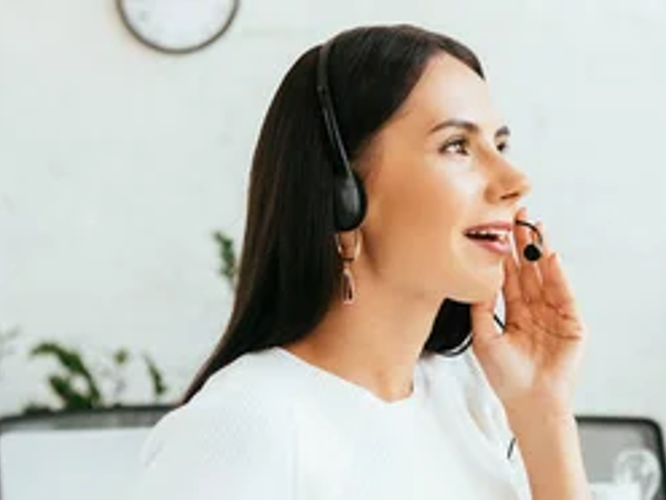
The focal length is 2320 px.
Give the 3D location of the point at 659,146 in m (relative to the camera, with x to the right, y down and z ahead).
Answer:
(0.56, -0.18, 3.98)

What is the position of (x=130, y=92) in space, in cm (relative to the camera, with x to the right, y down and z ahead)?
(-35, -27, 402)

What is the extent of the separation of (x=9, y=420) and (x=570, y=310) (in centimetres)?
166

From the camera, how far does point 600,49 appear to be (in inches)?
156

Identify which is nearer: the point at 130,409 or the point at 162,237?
the point at 130,409

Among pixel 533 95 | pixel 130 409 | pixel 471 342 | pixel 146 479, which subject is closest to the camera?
pixel 146 479

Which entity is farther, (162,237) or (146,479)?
(162,237)

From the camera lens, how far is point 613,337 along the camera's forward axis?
401 centimetres

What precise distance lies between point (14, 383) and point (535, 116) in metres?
1.00

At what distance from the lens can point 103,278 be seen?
4037 mm

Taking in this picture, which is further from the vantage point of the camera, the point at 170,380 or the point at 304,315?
the point at 170,380

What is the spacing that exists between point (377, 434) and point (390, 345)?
7 centimetres

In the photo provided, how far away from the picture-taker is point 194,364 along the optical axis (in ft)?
13.3

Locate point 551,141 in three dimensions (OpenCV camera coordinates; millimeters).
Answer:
(376, -187, 3975)

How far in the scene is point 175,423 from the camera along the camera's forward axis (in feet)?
4.11

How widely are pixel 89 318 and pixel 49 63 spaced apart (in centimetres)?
44

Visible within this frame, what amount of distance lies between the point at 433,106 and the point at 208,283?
2622mm

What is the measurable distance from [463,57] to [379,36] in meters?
0.07

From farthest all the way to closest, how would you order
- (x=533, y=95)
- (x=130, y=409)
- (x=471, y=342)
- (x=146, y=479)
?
1. (x=533, y=95)
2. (x=130, y=409)
3. (x=471, y=342)
4. (x=146, y=479)

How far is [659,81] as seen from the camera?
13.0ft

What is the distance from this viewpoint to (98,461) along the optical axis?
9.76 ft

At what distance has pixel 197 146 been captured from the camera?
4005mm

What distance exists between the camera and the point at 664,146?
398cm
